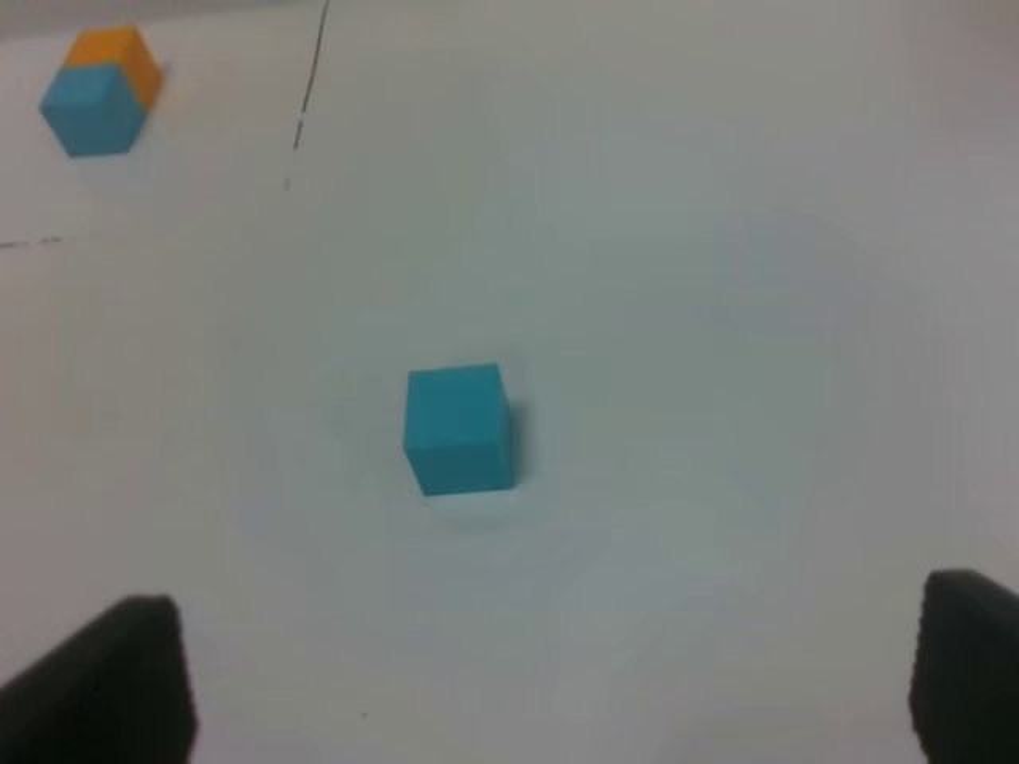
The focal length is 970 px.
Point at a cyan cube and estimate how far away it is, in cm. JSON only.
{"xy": [459, 427], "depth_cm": 39.2}
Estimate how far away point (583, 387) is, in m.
0.444
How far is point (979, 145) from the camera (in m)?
0.526
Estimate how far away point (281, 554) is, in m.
0.405
